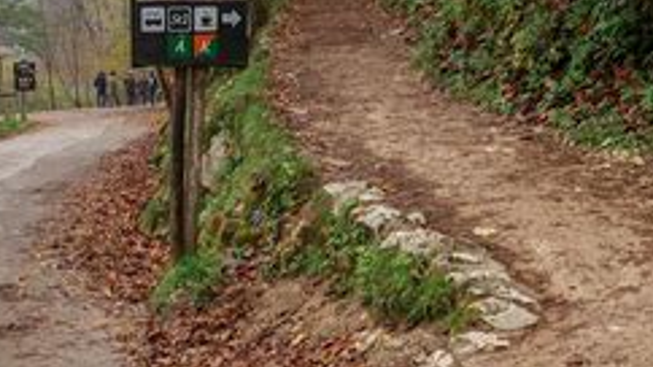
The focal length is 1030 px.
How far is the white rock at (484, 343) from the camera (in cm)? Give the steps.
Edges: (451, 349), (509, 339)
Real size ~ 33.6 cm
Size in the image = sqrt((509 - 451)**2 + (349 - 339)**2) = 59 px
Distance = focal length * real size / size in the image = 1030 * 33.6 / 59 = 586.6 cm
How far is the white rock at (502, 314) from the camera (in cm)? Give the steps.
Edges: (474, 305), (538, 319)
Real size ~ 39.3 cm
Size in the image = sqrt((538 - 474)**2 + (319 - 305)**2) = 66 px
Distance = focal length * real size / size in the image = 1030 * 39.3 / 66 = 613.3 cm
